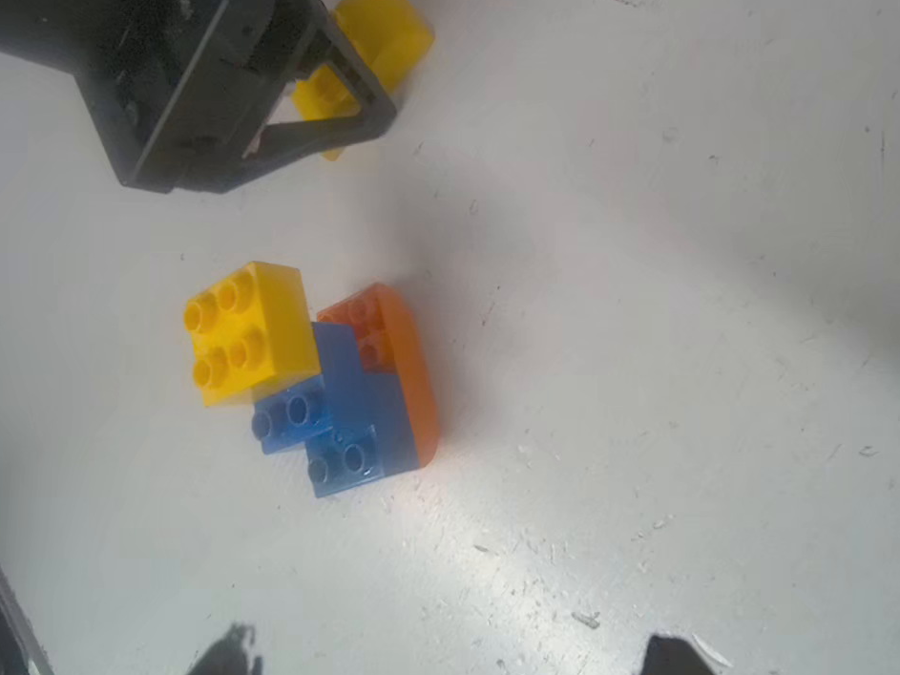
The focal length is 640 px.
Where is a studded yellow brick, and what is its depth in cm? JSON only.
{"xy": [245, 317], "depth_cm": 18.2}
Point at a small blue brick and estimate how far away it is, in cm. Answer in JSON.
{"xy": [360, 453], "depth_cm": 19.7}
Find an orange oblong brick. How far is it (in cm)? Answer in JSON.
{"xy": [379, 317], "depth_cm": 21.9}
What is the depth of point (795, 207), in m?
0.166
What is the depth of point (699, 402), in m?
0.176
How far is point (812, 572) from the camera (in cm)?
15.9
